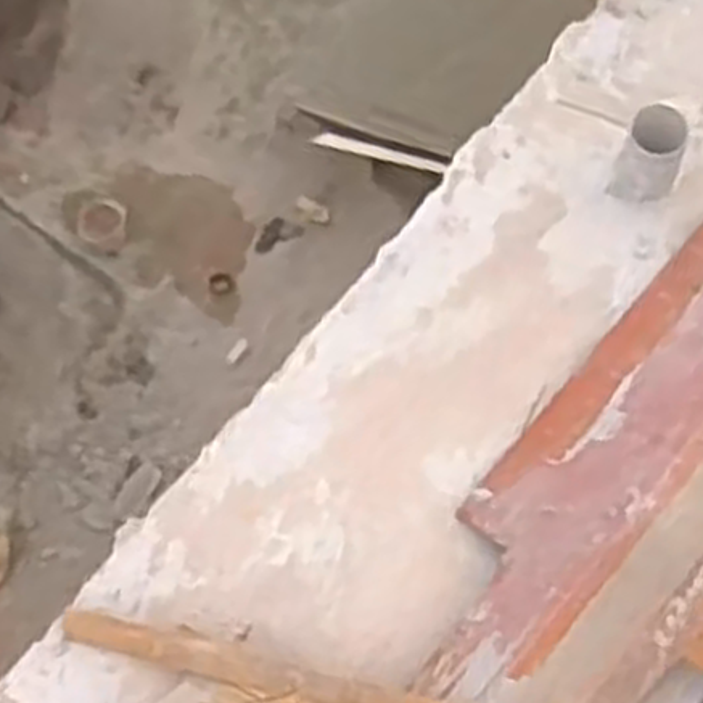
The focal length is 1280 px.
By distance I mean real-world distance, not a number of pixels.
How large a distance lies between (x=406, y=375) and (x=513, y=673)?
0.393 m

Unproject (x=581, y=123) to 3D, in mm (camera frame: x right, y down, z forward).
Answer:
(295, -290, 1663)

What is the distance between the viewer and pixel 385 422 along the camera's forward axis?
59.62 inches

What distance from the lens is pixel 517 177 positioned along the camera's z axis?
1.635 m

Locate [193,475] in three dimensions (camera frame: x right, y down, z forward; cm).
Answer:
(-18.2, 14.4, 149.1)

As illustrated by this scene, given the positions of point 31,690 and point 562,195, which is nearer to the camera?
point 31,690

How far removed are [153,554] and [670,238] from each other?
0.727 meters

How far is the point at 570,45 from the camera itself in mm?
1724

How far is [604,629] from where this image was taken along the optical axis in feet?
4.274

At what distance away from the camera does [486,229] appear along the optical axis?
5.286 feet

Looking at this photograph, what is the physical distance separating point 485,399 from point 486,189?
28.5cm

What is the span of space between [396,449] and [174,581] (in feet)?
0.972

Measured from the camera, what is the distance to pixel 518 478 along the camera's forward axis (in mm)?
1454

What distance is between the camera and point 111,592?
4.714ft

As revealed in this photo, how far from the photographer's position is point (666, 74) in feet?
5.538

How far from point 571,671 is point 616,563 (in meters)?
0.131

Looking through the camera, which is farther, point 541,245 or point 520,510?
point 541,245

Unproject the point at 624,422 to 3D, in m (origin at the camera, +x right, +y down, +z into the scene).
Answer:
(0.312, 0.081, 1.448)

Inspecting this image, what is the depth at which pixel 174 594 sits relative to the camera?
4.690 feet

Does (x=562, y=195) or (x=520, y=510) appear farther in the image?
(x=562, y=195)

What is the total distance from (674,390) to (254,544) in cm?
51.0
